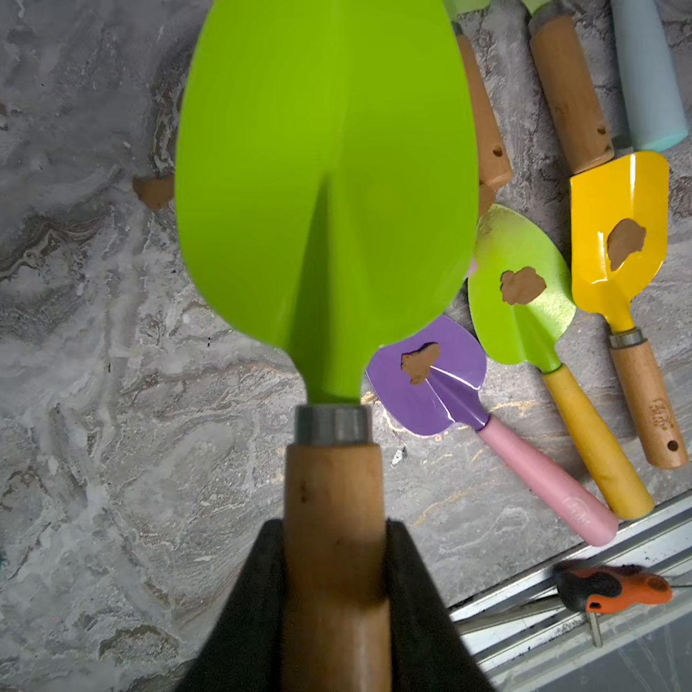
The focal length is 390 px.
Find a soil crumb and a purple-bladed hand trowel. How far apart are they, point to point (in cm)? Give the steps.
Soil crumb: at (521, 284), depth ≈ 25.5 cm
Purple-bladed hand trowel: at (425, 373), depth ≈ 25.9 cm
Difference in the image plane ≈ 8.3 cm
Depth difference = 25.9 - 25.5 = 0.4 cm
Total distance = √(difference in the image plane² + depth difference²) = √(8.3² + 0.4²) = 8.3 cm
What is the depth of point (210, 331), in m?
0.24
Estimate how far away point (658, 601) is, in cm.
28.4
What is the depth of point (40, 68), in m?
0.21
